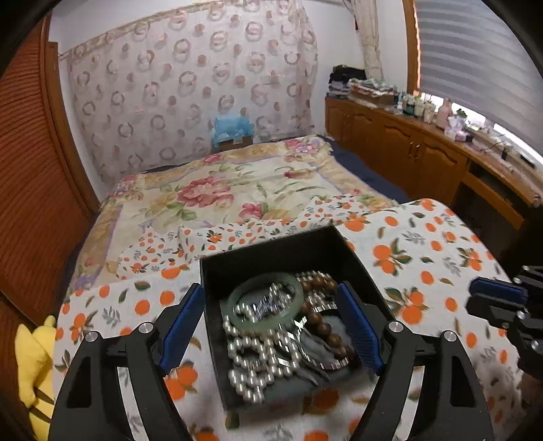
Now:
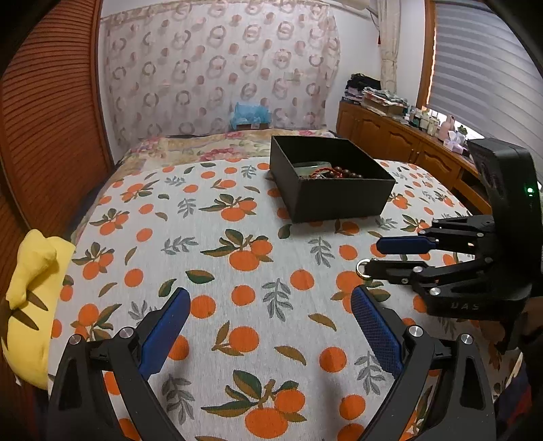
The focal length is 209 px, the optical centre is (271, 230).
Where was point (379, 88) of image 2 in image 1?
[365, 78]
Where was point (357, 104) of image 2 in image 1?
[344, 99]
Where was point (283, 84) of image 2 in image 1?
[261, 90]
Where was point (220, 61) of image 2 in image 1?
[189, 77]
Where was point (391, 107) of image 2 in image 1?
[381, 97]
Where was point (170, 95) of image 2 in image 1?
[145, 121]
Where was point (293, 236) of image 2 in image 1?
[243, 425]
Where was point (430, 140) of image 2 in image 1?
[429, 130]
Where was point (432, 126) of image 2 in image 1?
[428, 113]
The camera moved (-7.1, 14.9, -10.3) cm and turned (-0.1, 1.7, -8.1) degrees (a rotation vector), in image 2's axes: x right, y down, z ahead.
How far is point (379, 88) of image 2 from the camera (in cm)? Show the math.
Same point in image 1: (365, 78)
Lens distortion: too large to triangulate
Depth ≈ 156.2 cm
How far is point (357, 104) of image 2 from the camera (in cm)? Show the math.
Same point in image 1: (344, 99)
Lens distortion: too large to triangulate
Depth ≈ 171.4 cm
